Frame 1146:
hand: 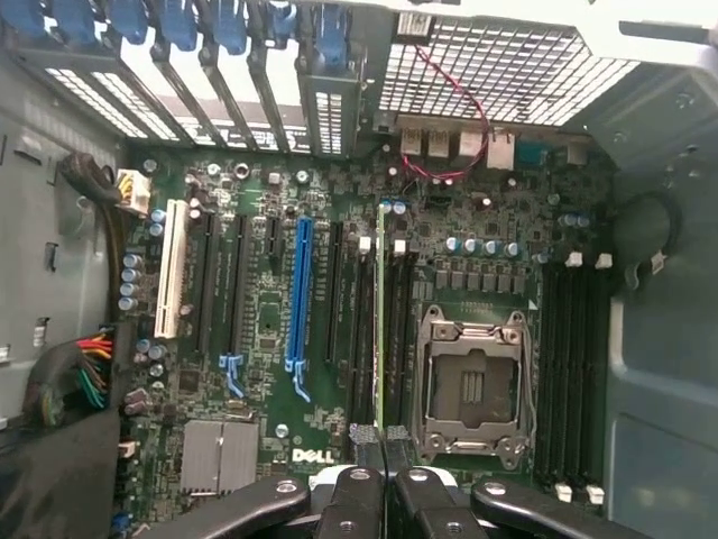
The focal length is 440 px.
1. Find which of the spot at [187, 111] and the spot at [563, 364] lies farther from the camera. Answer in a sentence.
It would be the spot at [563, 364].
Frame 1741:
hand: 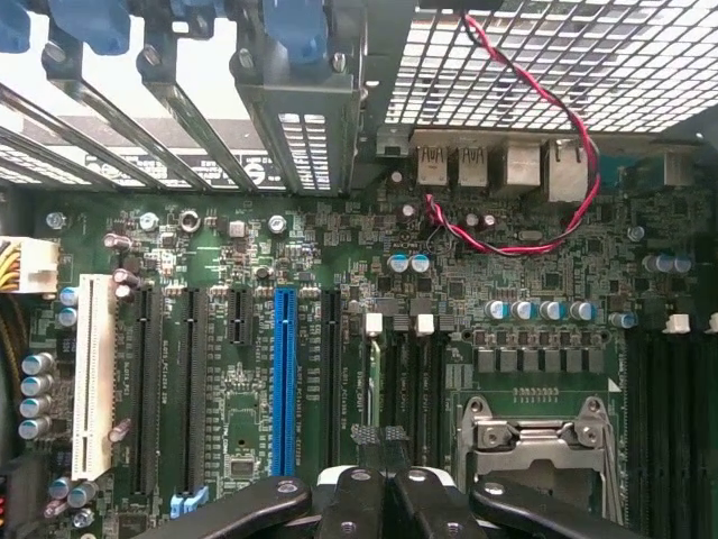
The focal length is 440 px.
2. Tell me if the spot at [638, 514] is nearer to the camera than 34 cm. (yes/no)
Yes
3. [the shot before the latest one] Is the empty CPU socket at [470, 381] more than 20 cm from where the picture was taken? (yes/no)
Yes
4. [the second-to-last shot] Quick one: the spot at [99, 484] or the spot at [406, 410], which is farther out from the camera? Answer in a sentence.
It would be the spot at [406, 410].
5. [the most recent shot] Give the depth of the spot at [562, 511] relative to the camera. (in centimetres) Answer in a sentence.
The spot at [562, 511] sits about 8.3 cm away.
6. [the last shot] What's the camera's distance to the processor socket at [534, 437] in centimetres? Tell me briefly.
Somewhere near 20.0 cm.
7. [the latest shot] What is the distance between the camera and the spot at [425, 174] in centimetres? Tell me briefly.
Depth: 19.3 cm.
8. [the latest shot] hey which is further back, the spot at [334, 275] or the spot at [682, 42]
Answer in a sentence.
The spot at [334, 275] is further away.
